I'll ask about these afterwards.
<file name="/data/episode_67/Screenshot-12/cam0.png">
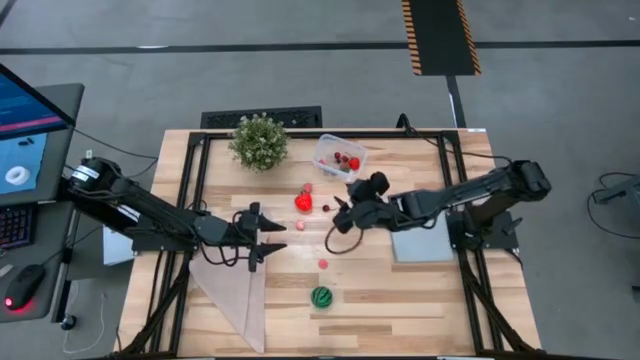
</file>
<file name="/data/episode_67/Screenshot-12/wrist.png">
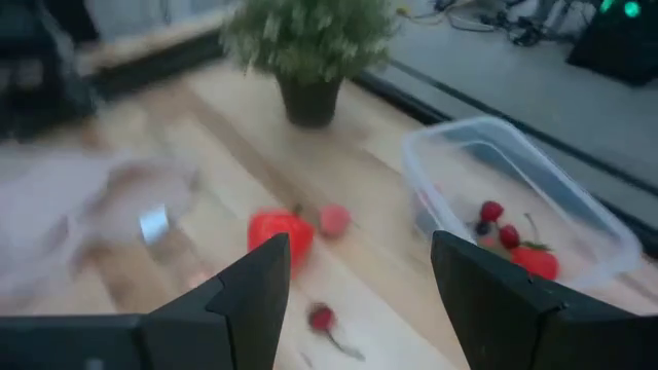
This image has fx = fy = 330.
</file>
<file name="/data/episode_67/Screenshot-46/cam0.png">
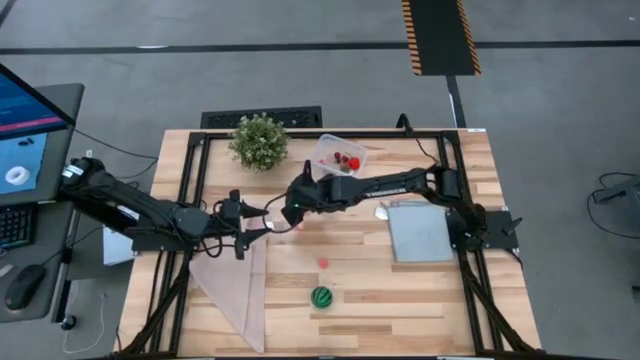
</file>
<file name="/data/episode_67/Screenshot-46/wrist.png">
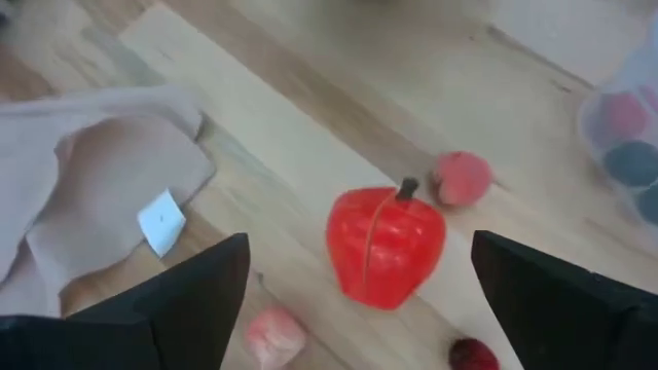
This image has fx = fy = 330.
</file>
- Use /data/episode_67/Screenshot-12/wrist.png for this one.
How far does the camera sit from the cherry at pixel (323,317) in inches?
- 11 inches
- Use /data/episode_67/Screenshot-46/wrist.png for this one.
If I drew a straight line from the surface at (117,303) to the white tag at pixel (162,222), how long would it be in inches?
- 6 inches
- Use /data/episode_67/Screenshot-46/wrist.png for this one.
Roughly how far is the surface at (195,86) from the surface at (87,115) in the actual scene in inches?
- 3 inches
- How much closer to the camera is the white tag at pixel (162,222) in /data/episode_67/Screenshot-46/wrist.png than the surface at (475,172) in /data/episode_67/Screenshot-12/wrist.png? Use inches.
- 8 inches
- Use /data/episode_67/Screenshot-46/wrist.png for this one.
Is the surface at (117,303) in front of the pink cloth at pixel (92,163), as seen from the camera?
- yes
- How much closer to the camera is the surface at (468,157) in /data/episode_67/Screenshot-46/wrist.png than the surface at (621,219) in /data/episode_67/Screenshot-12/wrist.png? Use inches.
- 6 inches
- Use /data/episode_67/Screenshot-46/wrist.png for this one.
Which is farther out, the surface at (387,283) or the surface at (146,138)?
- the surface at (146,138)
